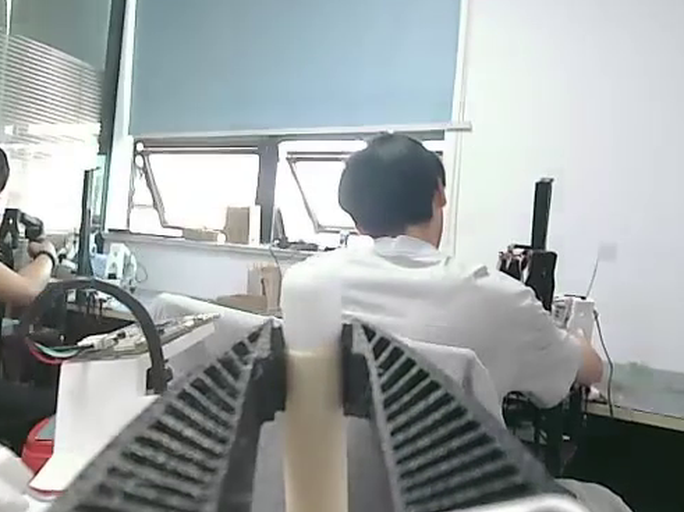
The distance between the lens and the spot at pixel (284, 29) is 2.70 meters.
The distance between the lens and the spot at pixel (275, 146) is 2.75 meters.
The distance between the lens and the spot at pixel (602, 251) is 1.94 meters.
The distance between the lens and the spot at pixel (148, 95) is 3.18 meters.
